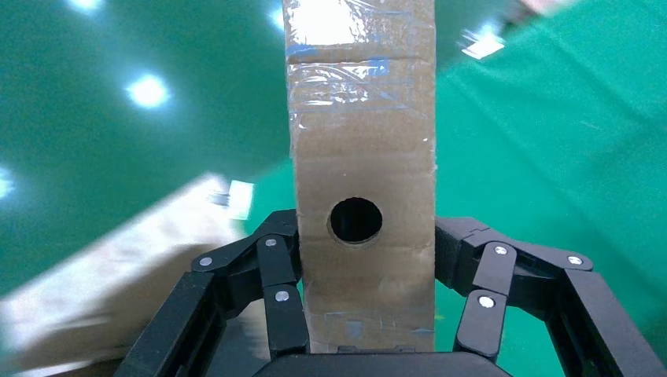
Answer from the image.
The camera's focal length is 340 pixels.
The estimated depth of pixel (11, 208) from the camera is 22.5 inches.
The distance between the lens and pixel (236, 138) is 24.8 inches.
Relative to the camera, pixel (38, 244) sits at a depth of 22.1 inches.
